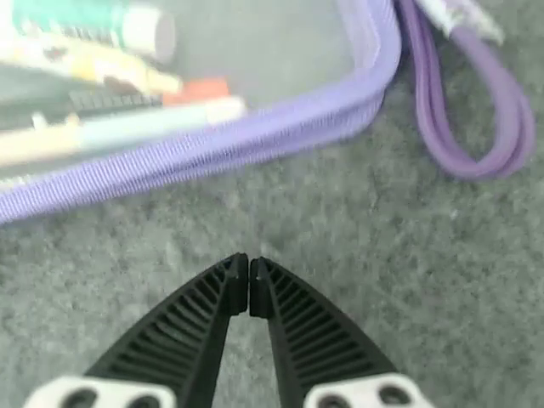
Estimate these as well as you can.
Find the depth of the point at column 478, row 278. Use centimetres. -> 13.2
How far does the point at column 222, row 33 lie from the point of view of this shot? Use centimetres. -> 16.0
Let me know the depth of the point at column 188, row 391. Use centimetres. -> 7.6
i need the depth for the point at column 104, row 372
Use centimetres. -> 7.9
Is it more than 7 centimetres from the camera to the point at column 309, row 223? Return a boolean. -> True
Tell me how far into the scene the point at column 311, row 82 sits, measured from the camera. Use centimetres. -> 15.2
